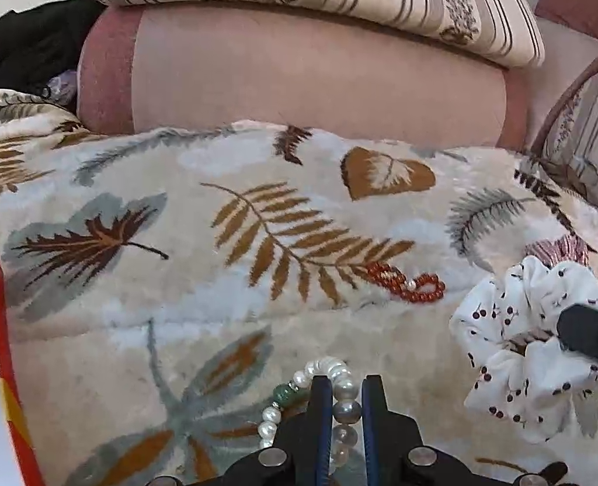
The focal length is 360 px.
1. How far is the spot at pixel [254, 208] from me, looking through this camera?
12.1 inches
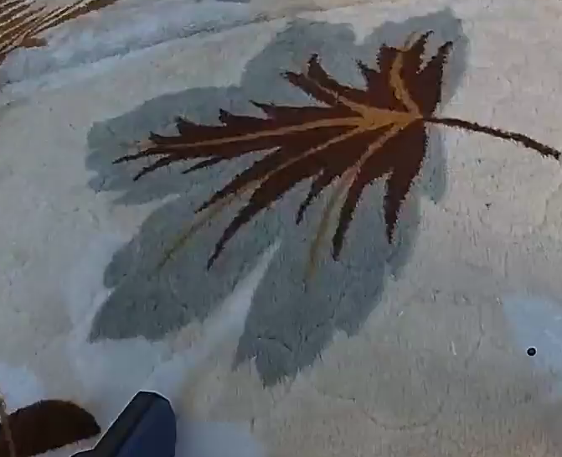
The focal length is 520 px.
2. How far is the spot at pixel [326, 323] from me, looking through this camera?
4.7 inches
